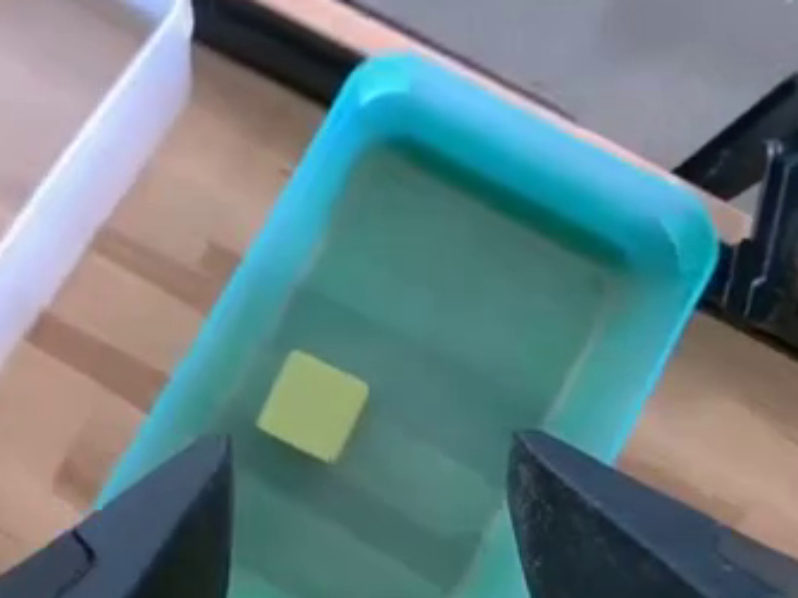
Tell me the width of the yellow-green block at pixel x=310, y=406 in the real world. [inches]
Around 1.3 in, I'd say.
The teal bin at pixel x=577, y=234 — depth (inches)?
Somewhere near 11.6 in.
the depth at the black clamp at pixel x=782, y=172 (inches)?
11.0 in, roughly.
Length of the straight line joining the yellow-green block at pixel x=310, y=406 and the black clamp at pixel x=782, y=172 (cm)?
Close to 19.2 cm.
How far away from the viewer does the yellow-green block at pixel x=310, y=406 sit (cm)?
It's 26.6 cm away.
